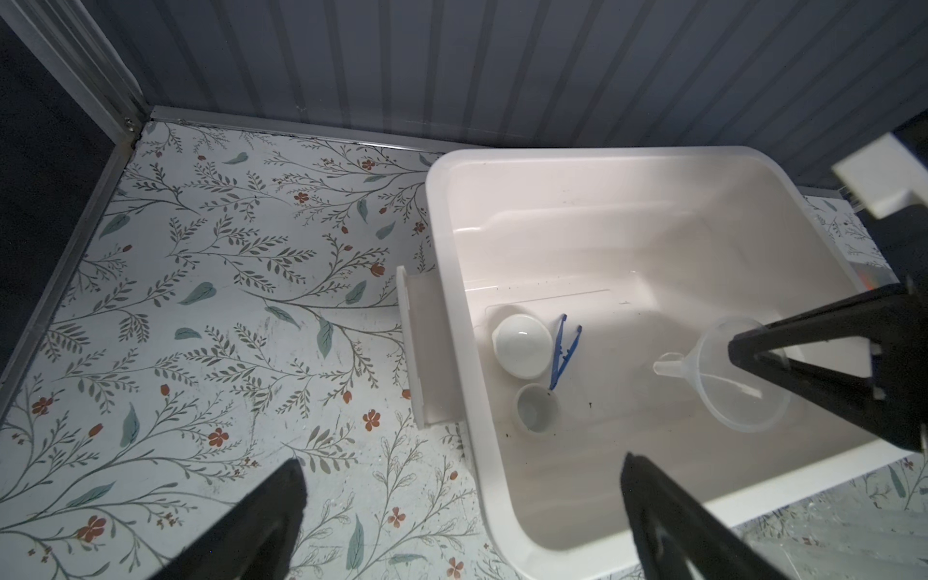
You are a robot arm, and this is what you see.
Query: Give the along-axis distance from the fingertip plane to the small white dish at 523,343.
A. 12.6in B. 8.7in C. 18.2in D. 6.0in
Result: B
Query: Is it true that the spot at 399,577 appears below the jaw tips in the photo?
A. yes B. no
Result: A
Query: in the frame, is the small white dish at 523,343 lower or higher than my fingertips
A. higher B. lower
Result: A
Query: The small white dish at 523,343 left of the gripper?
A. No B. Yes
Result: A
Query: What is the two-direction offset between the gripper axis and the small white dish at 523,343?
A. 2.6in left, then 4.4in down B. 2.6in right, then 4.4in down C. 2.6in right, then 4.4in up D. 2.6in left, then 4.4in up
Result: B
